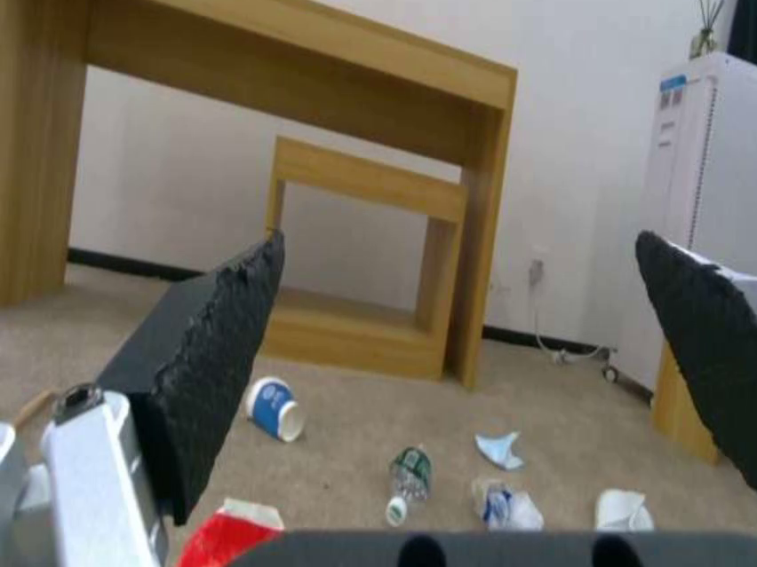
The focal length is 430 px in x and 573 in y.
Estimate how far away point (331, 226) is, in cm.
192.9
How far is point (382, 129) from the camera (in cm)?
163.0
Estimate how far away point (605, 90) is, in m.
2.21
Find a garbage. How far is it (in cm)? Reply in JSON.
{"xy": [410, 470], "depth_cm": 81.1}
